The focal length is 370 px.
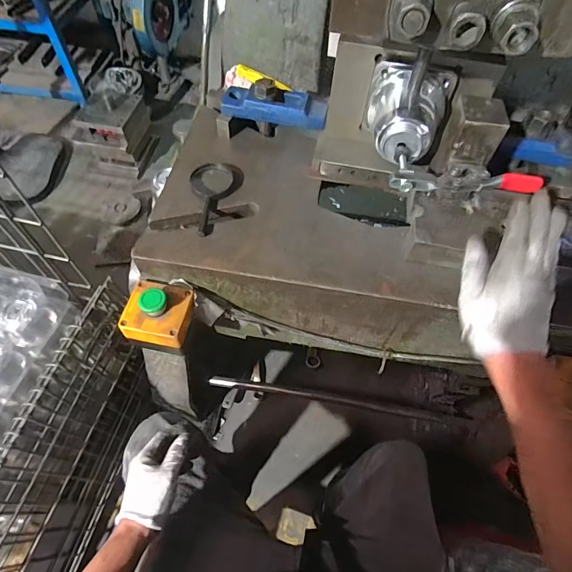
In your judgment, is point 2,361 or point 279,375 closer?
point 2,361

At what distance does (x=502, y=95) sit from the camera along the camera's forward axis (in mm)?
604

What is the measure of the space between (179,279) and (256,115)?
0.895 feet

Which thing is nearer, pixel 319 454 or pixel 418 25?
pixel 418 25

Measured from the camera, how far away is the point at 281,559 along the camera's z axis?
0.49 m

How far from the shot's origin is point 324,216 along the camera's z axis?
523 mm

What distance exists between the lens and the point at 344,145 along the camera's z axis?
1.763ft

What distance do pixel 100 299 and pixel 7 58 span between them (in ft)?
5.53

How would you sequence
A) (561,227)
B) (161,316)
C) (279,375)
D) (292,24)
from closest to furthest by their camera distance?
(561,227) → (161,316) → (292,24) → (279,375)

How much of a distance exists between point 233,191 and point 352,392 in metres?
0.82

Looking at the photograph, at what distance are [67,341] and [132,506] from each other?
385mm

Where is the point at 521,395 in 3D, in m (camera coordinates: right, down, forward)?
(0.213, 0.099, 0.338)

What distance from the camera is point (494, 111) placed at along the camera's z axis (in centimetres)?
40.6

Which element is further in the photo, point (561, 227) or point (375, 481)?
point (375, 481)

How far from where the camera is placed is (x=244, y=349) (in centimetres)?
109.6

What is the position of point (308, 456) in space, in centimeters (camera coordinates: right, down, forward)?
(6.5, 48.9, 107.5)

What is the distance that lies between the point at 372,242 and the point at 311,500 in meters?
0.81

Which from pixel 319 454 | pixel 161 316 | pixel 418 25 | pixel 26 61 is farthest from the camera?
pixel 26 61

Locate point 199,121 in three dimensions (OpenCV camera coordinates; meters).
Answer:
(-0.138, -0.263, 0.598)

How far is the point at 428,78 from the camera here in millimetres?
456

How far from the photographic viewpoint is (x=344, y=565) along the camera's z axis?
0.48 metres

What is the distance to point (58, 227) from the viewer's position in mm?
1390

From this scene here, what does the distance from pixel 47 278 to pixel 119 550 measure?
1.872 ft
